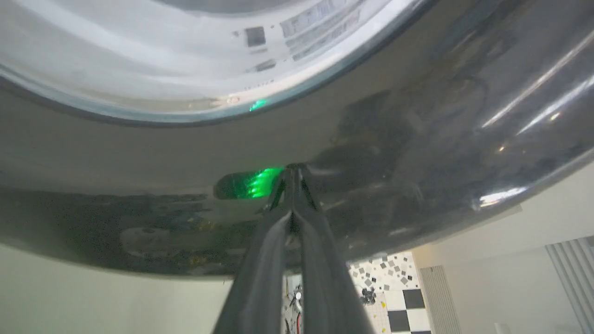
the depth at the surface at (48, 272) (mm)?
418 mm
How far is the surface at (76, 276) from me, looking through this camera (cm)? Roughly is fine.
47 cm
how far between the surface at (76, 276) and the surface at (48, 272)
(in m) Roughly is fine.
0.07 m
